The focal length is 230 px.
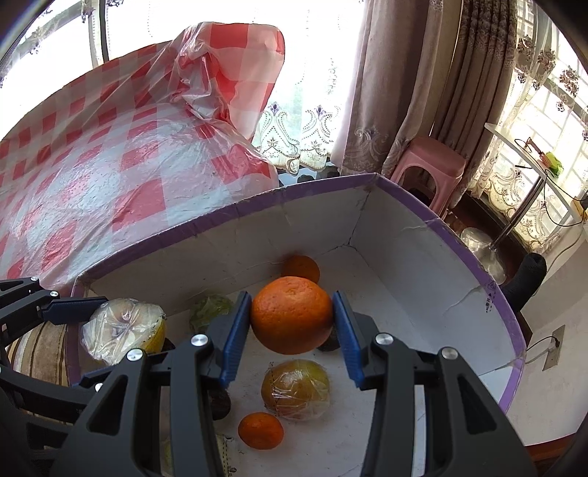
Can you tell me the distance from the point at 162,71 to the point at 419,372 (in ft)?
2.049

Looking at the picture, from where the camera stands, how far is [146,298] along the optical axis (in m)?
0.179

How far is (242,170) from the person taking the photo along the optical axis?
7.83 inches

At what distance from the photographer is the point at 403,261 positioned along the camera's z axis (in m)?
0.226

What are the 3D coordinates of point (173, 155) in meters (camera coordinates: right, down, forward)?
(-0.140, -0.101, 0.225)

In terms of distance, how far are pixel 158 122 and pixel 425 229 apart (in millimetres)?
420

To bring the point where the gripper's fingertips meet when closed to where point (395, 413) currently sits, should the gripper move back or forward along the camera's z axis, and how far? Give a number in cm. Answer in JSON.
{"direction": "back", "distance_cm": 8.6}

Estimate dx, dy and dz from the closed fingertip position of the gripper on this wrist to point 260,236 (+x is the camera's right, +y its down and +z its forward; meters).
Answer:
(-0.031, -0.042, 0.078)

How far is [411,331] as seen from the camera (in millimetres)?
222

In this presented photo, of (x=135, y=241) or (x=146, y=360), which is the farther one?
(x=135, y=241)

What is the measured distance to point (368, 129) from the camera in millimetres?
867

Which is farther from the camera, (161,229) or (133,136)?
(133,136)

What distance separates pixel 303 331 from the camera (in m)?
0.100

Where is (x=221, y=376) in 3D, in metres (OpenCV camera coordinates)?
(-0.024, 0.046, 0.065)

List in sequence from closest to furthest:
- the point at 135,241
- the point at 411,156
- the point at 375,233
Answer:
the point at 135,241
the point at 375,233
the point at 411,156

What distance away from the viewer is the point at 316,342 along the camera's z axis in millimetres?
104

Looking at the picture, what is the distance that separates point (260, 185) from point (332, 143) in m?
0.997

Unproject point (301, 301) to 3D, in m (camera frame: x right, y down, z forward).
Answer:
(0.004, 0.028, 0.106)

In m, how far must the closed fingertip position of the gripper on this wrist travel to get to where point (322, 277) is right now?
0.141

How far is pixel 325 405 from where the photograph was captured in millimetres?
160

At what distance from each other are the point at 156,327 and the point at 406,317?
0.251m

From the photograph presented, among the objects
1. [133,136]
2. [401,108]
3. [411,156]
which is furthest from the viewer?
[411,156]

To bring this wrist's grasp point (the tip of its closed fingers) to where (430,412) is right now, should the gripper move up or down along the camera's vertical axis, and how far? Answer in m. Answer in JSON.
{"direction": "down", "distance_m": 0.023}

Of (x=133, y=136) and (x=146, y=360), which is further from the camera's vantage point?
(x=133, y=136)

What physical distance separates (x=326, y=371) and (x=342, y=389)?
0.083 ft

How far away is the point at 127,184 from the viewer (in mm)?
192

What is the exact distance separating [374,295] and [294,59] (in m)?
0.896
